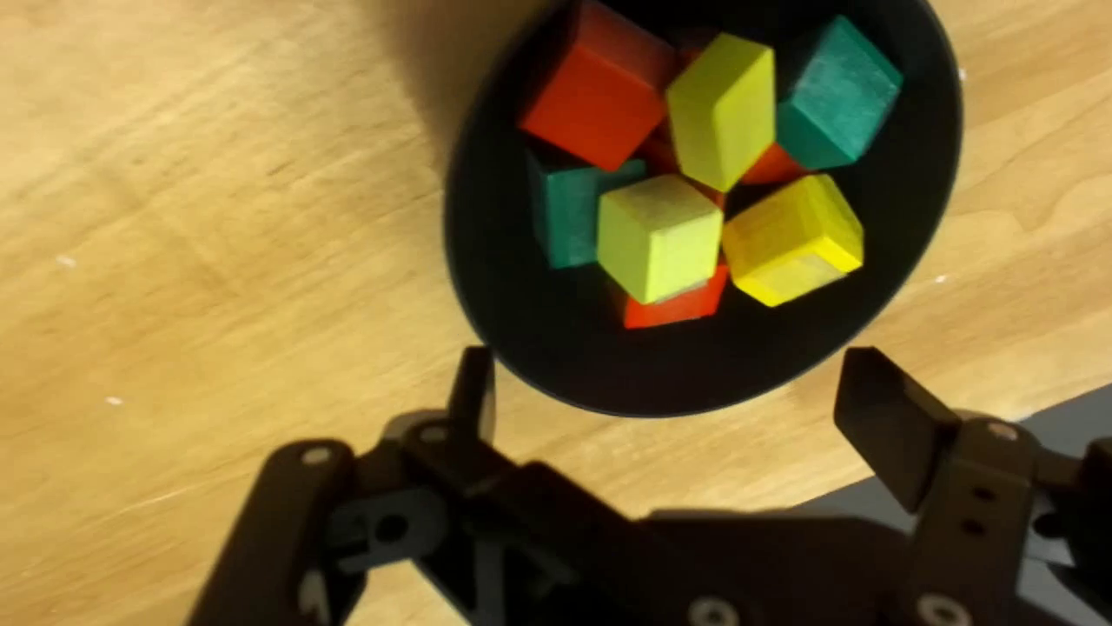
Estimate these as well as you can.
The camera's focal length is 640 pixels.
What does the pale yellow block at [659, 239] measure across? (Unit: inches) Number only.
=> 1.9
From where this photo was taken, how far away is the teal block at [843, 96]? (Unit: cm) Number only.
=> 20.3
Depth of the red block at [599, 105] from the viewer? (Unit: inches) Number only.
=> 7.7
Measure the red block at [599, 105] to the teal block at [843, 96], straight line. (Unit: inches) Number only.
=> 3.1
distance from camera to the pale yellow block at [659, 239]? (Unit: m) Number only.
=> 0.211
